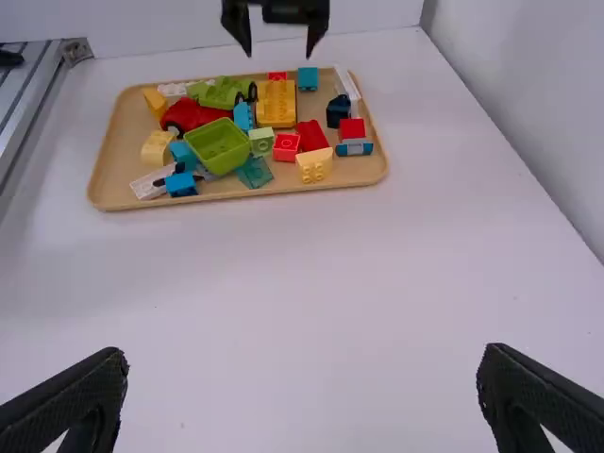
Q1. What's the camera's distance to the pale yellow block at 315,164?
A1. ~45.0 centimeters

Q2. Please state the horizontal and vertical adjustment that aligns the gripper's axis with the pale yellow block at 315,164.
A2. 1.3 centimeters to the right and 5.1 centimeters down

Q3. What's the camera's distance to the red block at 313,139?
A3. ~48.5 centimeters

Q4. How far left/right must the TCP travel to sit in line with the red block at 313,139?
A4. 1.1 centimeters to the right

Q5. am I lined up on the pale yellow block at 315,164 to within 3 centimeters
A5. no

